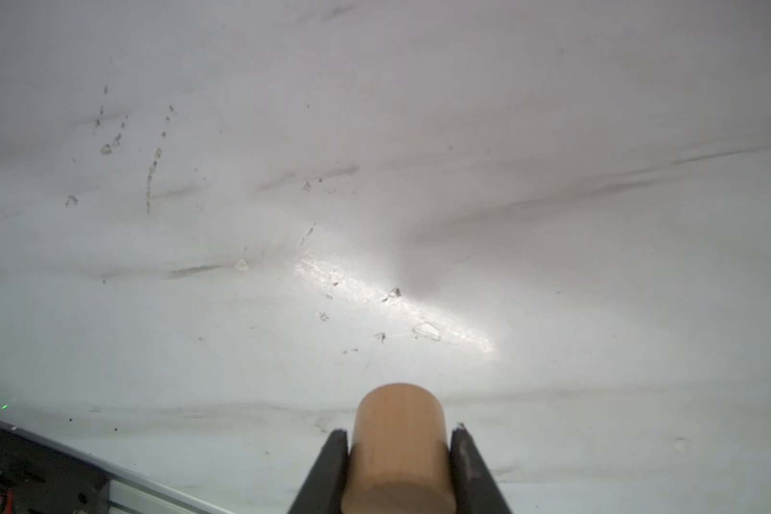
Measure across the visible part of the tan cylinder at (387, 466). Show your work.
Physical span ≈ 2.6 cm
Edge pixels: (348, 472), (448, 459)
Span in the image = sqrt((448 - 348)^2 + (472 - 459)^2) = 101 px
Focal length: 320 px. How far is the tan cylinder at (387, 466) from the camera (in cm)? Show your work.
Depth = focal length * physical span / span in the image = 320 * 2.6 / 101 = 8.2 cm
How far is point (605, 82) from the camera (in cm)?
11.5
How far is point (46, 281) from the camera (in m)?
0.17
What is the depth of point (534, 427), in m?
0.17
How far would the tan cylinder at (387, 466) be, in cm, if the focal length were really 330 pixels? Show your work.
Depth = focal length * physical span / span in the image = 330 * 2.6 / 101 = 8.5 cm
